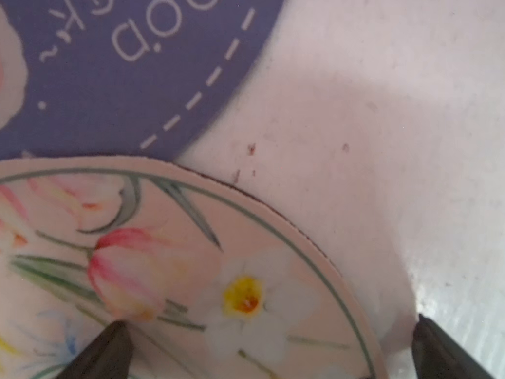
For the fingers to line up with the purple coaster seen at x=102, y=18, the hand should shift 42 mm left.
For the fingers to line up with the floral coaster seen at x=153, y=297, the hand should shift 33 mm left.
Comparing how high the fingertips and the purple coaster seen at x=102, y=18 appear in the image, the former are lower.
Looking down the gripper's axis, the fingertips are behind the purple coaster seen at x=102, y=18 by 27 mm.
